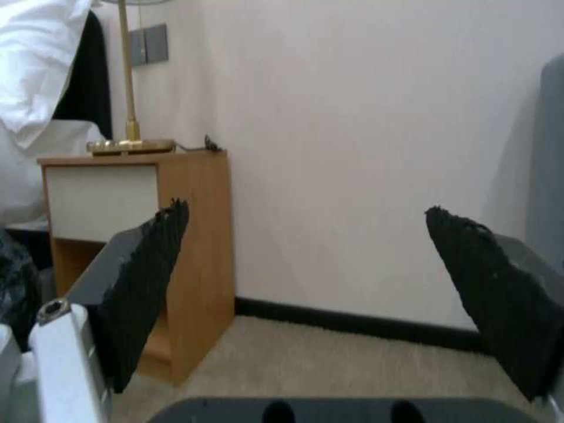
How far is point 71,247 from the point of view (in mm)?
817

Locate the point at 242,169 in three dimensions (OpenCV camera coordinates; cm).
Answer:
(-13.6, -10.5, 94.8)

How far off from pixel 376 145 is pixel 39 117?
38.27 inches

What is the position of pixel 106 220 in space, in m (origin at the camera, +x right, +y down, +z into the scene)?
(-0.438, 0.017, 0.704)

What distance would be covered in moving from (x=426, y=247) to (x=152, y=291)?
2.738 feet

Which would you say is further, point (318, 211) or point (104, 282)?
point (318, 211)

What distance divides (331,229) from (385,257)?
16.8 cm

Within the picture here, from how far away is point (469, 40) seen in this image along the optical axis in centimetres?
70.6

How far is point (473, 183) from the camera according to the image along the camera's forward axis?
0.740 m

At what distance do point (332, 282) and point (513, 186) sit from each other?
1.670 feet

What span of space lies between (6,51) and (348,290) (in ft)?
3.785

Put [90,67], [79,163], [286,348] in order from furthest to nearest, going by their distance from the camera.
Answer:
[90,67]
[286,348]
[79,163]

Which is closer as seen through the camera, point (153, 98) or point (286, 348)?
point (286, 348)

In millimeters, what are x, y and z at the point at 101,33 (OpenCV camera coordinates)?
(-669, -490, 1041)

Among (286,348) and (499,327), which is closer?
(499,327)

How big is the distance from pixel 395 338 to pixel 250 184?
0.573 m

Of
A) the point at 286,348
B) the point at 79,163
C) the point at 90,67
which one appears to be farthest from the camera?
the point at 90,67

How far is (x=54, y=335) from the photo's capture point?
0.063 meters

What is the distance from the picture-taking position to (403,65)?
2.500 feet

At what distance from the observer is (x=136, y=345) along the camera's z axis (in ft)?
0.276

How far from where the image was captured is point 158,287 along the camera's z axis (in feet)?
0.319

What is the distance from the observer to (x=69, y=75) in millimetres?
938

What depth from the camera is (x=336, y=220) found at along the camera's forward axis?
2.852ft
